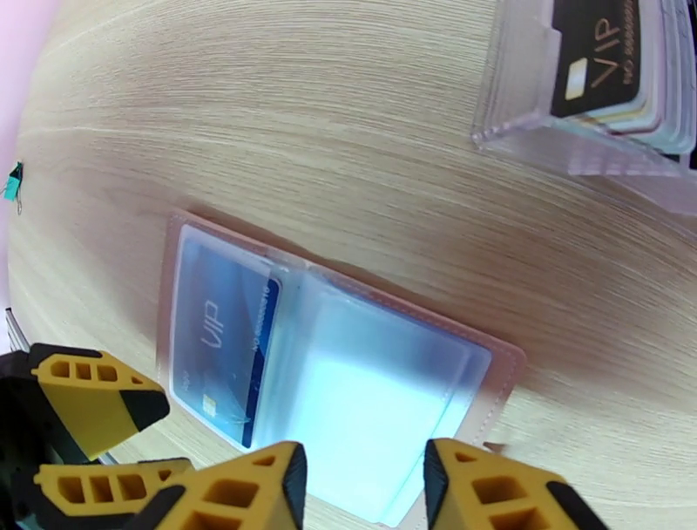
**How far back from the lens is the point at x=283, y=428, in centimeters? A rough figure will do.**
15 centimeters.

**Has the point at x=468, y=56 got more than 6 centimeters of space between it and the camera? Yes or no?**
Yes.

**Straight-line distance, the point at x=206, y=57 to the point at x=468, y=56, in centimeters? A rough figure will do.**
12 centimeters.

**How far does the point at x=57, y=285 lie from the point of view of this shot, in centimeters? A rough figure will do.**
23 centimeters.

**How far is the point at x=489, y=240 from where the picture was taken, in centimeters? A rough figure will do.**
11 centimeters.

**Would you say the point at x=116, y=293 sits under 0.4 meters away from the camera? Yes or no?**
Yes.

